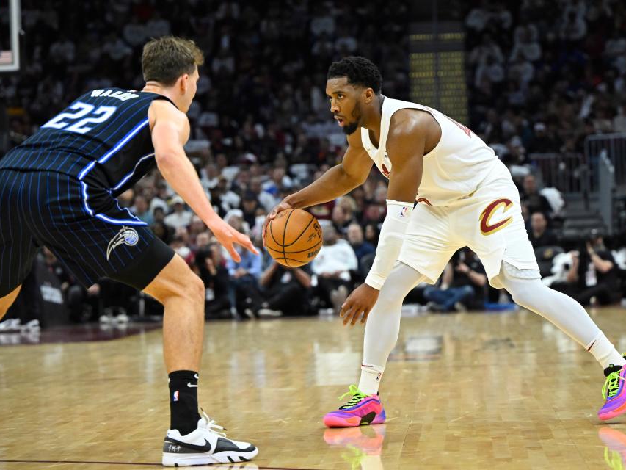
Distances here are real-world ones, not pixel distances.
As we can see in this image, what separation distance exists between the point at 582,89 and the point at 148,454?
16.3 m

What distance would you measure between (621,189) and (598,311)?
18.4 ft

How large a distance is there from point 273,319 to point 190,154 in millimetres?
6429

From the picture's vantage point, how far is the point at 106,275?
140 inches

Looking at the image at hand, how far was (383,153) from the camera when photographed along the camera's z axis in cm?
433

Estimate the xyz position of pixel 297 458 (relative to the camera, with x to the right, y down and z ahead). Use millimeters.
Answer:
(-63, 918, 3564)

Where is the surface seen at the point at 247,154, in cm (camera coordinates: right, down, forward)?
(-135, -166, 1787)

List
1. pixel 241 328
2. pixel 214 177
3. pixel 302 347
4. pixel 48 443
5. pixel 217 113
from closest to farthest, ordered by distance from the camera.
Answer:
pixel 48 443
pixel 302 347
pixel 241 328
pixel 214 177
pixel 217 113

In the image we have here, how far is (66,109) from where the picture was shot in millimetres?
3963

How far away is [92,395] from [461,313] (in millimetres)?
7145

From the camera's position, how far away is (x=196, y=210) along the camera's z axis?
135 inches

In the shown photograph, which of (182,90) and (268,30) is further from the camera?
(268,30)

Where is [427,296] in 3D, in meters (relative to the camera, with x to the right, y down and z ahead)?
(1.68, 0.90, 12.77)

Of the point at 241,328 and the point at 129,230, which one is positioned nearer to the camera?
the point at 129,230

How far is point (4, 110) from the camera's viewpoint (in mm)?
10940

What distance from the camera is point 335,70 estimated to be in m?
4.24

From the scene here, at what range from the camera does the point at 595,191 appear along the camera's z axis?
16.1m

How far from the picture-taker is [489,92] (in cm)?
1891

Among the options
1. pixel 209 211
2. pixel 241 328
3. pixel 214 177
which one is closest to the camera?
pixel 209 211

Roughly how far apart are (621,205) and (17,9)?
10507 mm

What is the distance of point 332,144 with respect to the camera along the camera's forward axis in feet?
58.0

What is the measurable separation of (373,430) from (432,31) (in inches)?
746

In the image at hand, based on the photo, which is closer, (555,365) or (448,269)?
(555,365)
